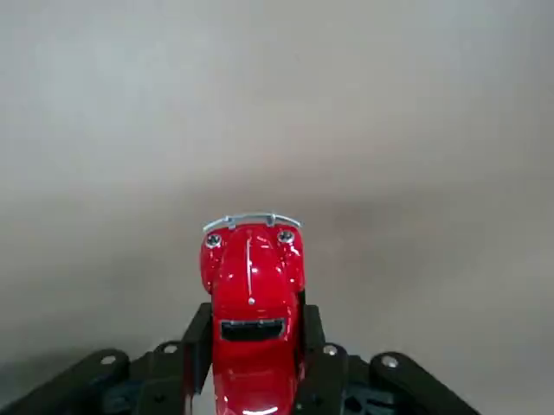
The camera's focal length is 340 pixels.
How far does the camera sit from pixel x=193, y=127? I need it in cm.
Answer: 28.2 cm
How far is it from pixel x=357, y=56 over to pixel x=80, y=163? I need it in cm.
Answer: 25.0 cm
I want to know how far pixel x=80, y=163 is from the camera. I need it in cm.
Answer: 28.1 cm
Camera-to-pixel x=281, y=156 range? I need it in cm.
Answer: 29.4 cm
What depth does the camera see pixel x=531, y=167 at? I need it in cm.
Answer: 31.6 cm
